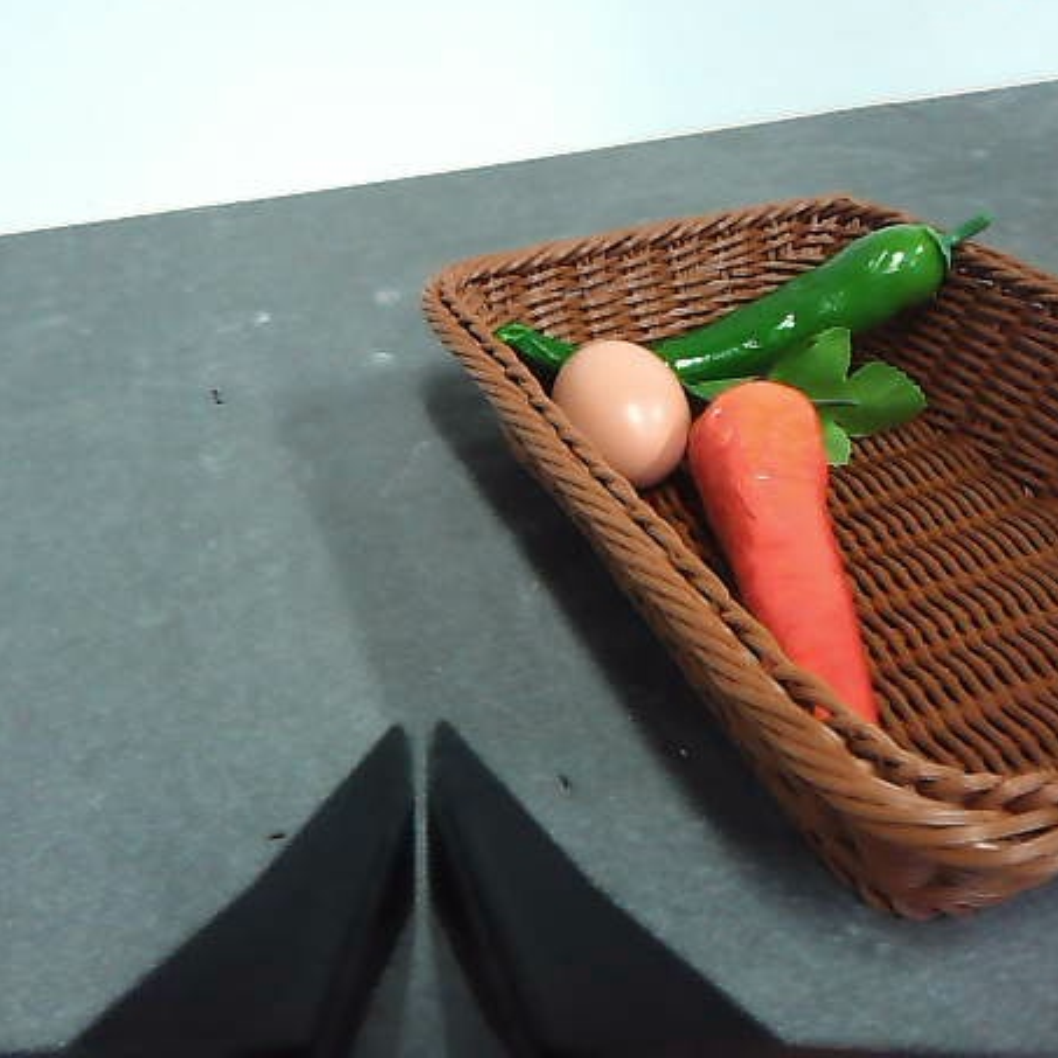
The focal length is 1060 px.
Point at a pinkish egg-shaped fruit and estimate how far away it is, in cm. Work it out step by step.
Position in the image: (620, 407)
Opposite edges: (575, 351), (681, 457)
Size in the image = sqrt((681 - 575)**2 + (457 - 351)**2) = 150 px
True size ~ 5.3 cm
Distance from the camera = focal length * true size / size in the image = 1060 * 5.3 / 150 = 37.5 cm
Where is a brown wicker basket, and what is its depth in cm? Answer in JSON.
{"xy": [991, 615], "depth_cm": 30.2}
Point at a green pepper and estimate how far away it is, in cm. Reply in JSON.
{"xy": [804, 309], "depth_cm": 39.4}
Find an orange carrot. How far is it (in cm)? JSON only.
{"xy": [783, 521], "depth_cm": 29.2}
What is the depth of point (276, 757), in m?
0.29
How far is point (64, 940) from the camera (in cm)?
25.1
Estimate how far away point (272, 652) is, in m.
0.33
